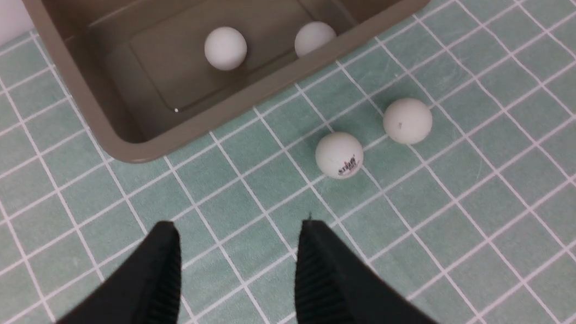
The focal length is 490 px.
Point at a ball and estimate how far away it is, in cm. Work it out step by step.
Position in the image: (407, 115)
Edge pixels: (407, 98), (407, 144)
Size in the image = 144 - 98 = 46 px
Actual size ≈ 4.0 cm
Distance from the camera = focal length · actual size / size in the image = 490 · 4.0 / 46 = 42.6 cm
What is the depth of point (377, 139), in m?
0.452
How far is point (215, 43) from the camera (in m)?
0.463
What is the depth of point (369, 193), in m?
0.433
